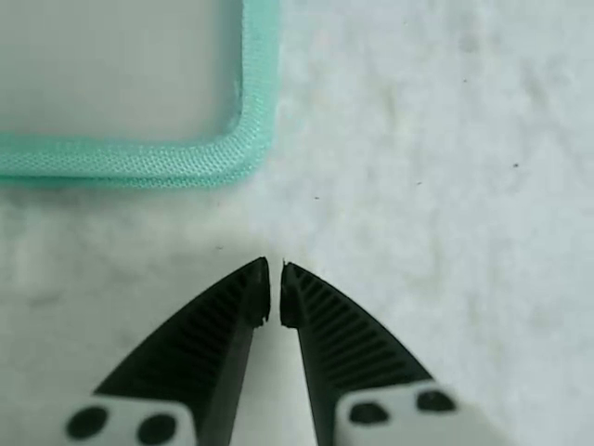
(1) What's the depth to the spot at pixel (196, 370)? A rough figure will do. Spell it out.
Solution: nine centimetres
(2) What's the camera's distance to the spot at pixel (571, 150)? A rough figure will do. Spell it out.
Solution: fourteen centimetres
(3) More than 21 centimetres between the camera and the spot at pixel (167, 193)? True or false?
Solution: false
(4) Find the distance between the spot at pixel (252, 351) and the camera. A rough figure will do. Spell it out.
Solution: thirteen centimetres
